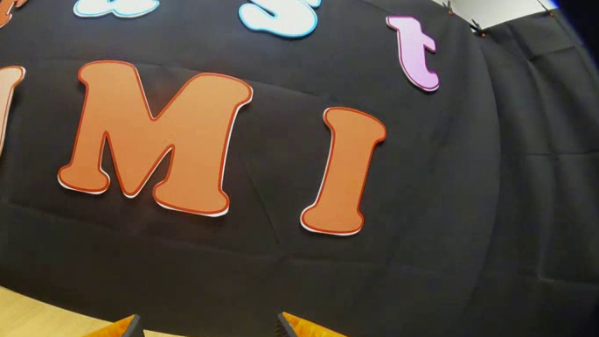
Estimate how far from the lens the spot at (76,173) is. approximately 422 mm
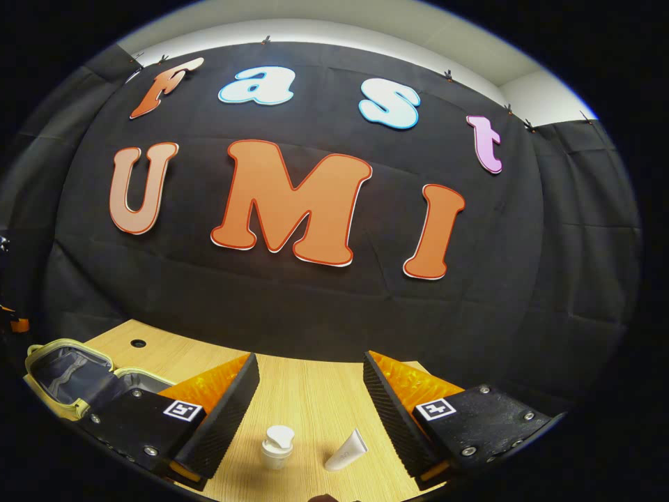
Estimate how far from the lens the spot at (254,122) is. approximately 468 mm
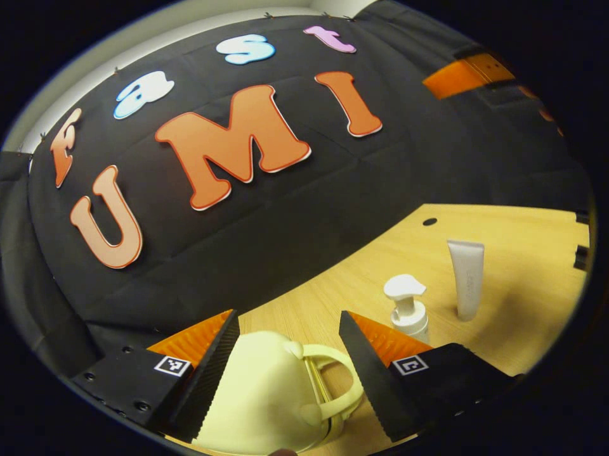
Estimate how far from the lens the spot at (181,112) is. approximately 169 mm
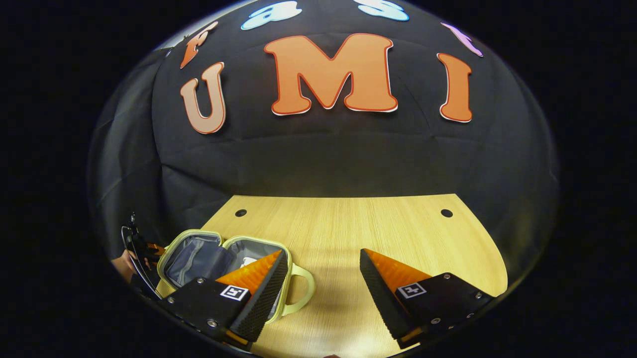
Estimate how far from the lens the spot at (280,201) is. approximately 679 mm
